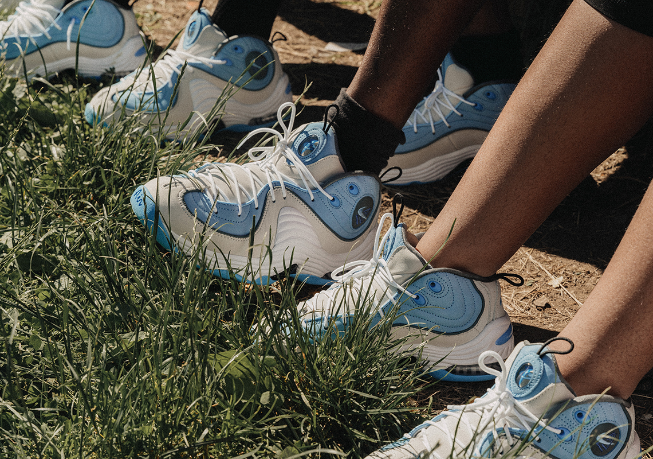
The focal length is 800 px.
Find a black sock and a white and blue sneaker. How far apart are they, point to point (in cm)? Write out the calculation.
Black sock: pixel (363, 136), depth ~ 97.1 cm
White and blue sneaker: pixel (268, 209), depth ~ 96.0 cm
Difference in the image plane ~ 14.5 cm
Depth difference = 97.1 - 96.0 = 1.1 cm
Straight-line distance = sqrt(difference in the image plane**2 + depth difference**2) = sqrt(14.5**2 + 1.1**2) = 14.5 cm
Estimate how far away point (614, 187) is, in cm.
116.5
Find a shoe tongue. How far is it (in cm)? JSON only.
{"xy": [536, 378], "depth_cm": 76.7}
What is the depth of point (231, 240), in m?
0.956
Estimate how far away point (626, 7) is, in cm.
73.5
